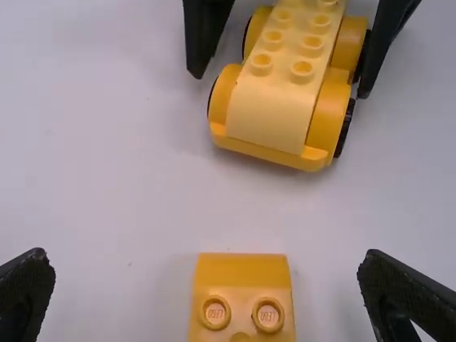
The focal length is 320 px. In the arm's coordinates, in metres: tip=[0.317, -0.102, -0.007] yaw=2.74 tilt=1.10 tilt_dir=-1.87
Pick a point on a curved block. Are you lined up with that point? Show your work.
Curved block: at (244, 299)
Spot straight below the gripper: (210, 277)
Gap right in the image ≈ 0.011 m
Gap up in the image ≈ -0.007 m
Image right, in the arm's axes = (cos(yaw), sin(yaw)) = (cos(2.74), sin(2.74)) = (-0.920, 0.391)
Image up, in the arm's axes = (-sin(yaw), cos(yaw)) = (-0.391, -0.920)
Move = gap right · image right + gap up · image up = 0.011 · (-0.920, 0.391) + (-0.007) · (-0.391, -0.920) = (-0.007, 0.011) m
Goal = tip + move = (0.317, -0.102) + (-0.007, 0.011) = (0.310, -0.091) m
Distance to move = √((-0.007)² + 0.011²) = 0.013 m
Lined up (within 0.02 m)? 0.013 < 0.02, so yes
